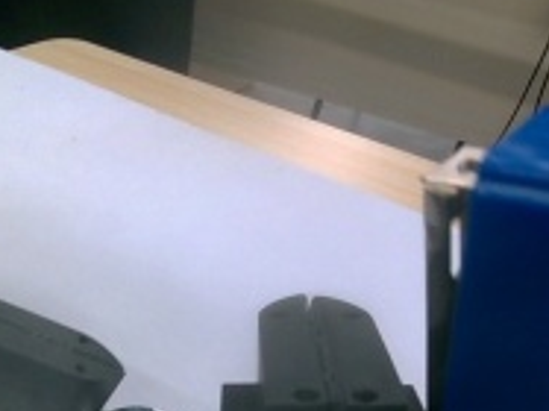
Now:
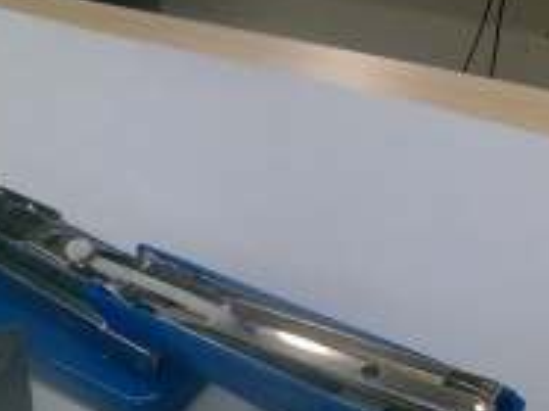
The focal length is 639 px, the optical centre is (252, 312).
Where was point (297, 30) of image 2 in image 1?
[324, 82]
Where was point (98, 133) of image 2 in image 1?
[242, 294]
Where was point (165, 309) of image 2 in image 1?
out of view
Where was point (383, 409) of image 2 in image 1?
out of view
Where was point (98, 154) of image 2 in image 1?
[251, 331]
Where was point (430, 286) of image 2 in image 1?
out of view
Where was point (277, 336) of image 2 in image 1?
out of view
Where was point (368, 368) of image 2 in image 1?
out of view
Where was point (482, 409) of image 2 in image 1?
out of view
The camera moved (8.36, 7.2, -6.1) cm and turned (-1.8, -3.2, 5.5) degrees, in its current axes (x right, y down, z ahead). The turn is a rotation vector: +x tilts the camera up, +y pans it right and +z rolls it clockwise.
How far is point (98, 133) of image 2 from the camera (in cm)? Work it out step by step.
Same point in image 1: (242, 294)
Lens distortion: small
With the camera's turn undone = (242, 294) rotated by (1.8, 3.2, -5.5) degrees = (275, 273)
Parallax in x = 275 - 98 = 177 px
Pixels from centre = 275 - 252 = 23 px
Depth = (focal length · move right - pixels from centre · move ahead) / parallax = (639 · 8.36 - 23 · (-6.1)) / 177 = (5342.04 - (-140.3)) / 177 = 5482.34 / 177 = 31.0 cm
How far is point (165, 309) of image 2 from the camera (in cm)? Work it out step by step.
Same point in image 1: out of view, so can't triangulate
Depth by eye ≈ 16.6 cm
